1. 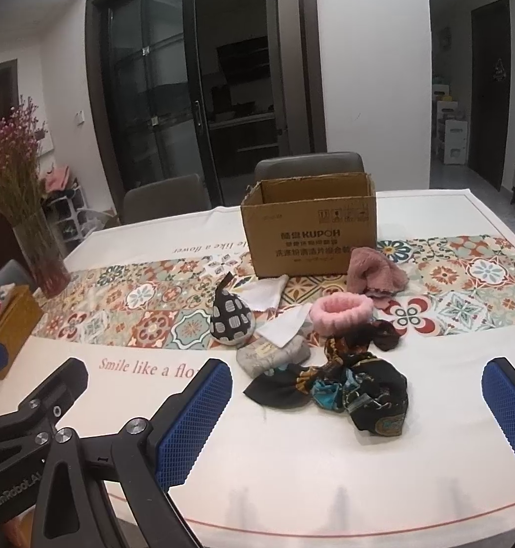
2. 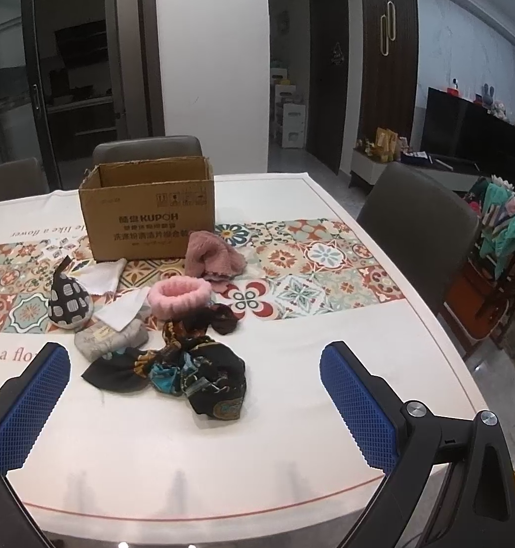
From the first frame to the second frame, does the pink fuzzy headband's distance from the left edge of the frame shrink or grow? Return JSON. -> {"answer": "shrink"}
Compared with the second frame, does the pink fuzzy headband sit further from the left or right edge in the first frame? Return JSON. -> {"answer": "left"}
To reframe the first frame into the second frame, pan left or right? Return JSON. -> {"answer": "right"}
